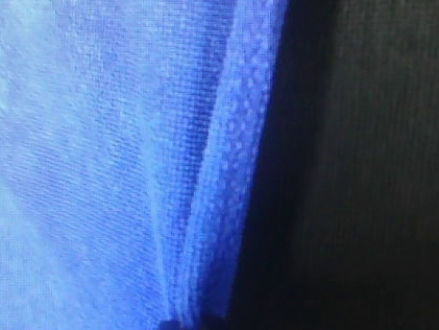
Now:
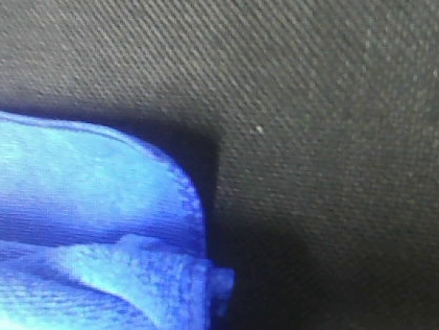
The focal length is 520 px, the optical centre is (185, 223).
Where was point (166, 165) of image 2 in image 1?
out of view
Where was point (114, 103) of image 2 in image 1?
out of view
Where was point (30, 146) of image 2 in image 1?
out of view
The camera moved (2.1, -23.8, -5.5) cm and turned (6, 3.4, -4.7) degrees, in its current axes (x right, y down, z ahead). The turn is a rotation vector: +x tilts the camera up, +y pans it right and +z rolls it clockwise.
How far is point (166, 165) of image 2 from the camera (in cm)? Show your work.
Match in image 1: out of view, so can't triangulate
Depth by eye ≈ 13.0 cm
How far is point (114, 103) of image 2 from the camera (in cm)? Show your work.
Match in image 1: out of view, so can't triangulate
Depth by eye ≈ 14.5 cm
